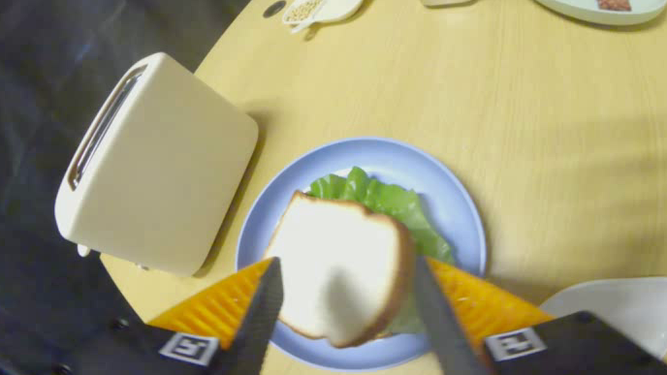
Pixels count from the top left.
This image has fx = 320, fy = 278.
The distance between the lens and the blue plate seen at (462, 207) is 21.2 centimeters.
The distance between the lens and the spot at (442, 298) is 11.0 centimeters.
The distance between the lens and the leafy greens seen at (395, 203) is 23.2 centimeters.
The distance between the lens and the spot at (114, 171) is 23.4 centimeters.
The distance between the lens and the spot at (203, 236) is 32.6 centimeters.
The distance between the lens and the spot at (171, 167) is 28.0 centimeters.
